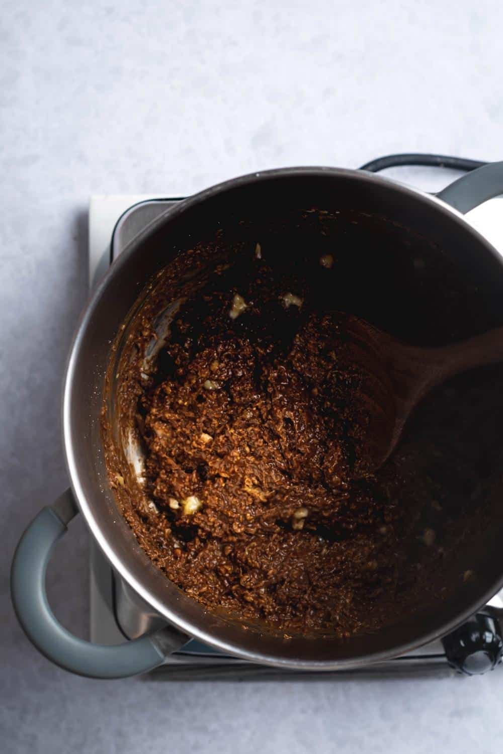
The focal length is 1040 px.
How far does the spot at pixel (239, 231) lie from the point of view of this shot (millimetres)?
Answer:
about 600 mm
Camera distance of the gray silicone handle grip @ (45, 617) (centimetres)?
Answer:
about 53.4 cm
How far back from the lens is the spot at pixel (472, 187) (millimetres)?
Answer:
about 529 mm
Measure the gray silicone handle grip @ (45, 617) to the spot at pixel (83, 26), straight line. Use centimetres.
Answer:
about 39.7 cm
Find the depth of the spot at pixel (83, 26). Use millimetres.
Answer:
about 700 mm
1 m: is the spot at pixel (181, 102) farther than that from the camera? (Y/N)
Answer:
N
